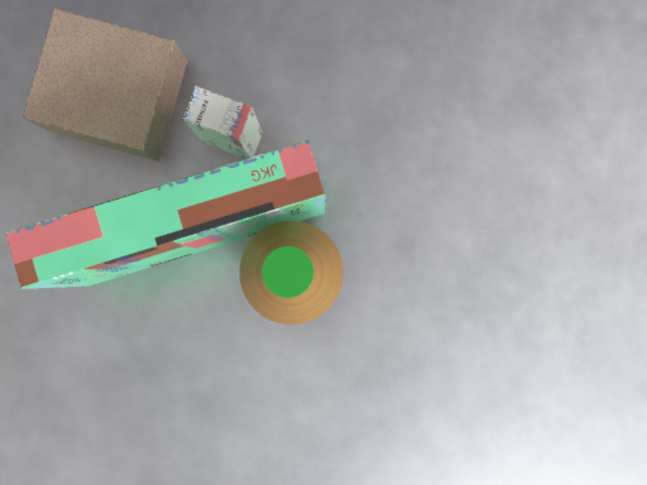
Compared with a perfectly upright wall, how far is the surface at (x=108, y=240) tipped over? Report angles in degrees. 90
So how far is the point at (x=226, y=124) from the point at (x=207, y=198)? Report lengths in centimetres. 6.9
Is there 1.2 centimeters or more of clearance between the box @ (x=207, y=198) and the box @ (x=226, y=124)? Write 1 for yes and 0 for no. 1
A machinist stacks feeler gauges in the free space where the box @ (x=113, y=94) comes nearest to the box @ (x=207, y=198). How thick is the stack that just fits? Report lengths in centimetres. 4.2
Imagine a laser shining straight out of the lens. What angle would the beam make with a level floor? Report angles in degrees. 88
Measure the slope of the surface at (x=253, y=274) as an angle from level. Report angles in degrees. 57
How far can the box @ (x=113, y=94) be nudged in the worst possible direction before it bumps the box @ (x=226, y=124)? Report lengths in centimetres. 3.0
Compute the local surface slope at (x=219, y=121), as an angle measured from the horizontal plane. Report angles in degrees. 0
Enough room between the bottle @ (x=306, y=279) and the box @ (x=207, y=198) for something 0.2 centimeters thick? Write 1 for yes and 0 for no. 1
